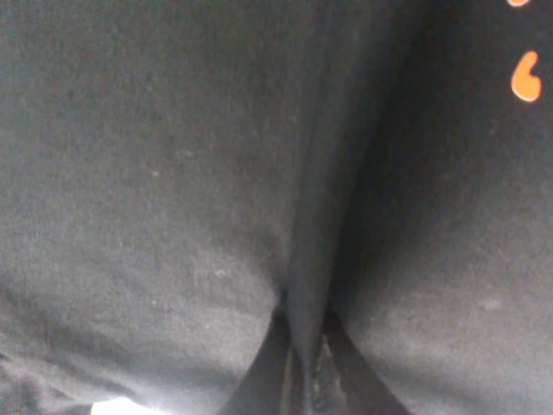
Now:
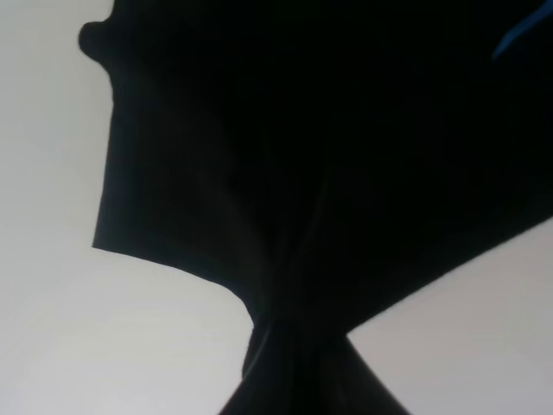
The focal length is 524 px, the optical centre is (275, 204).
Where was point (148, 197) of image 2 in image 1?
out of view
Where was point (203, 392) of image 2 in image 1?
out of view
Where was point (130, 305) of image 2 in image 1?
out of view
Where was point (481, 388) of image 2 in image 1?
out of view
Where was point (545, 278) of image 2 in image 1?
out of view
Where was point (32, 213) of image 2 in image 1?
out of view
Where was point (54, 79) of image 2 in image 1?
out of view
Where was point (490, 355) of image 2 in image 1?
out of view
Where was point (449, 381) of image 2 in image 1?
out of view
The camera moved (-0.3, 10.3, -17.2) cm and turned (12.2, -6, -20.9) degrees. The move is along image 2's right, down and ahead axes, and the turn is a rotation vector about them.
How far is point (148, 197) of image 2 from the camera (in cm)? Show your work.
Match in image 1: out of view, so can't triangulate
Estimated depth ≈ 29.7 cm
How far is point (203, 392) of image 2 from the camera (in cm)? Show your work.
Match in image 1: out of view, so can't triangulate
Estimated depth ≈ 30.1 cm
